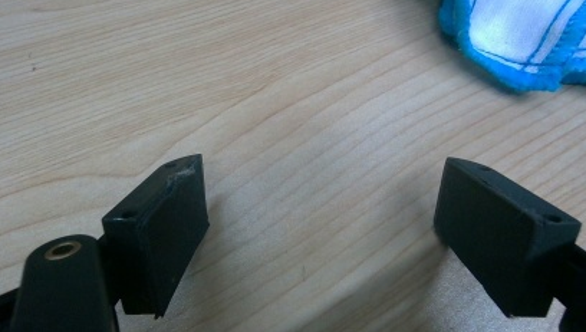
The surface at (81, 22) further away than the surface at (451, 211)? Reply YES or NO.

YES

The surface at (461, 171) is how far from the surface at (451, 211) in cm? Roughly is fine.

~1 cm

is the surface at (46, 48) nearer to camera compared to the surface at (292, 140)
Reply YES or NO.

NO

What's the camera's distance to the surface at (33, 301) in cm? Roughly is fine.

~5 cm

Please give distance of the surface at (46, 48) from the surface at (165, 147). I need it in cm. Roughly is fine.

~8 cm

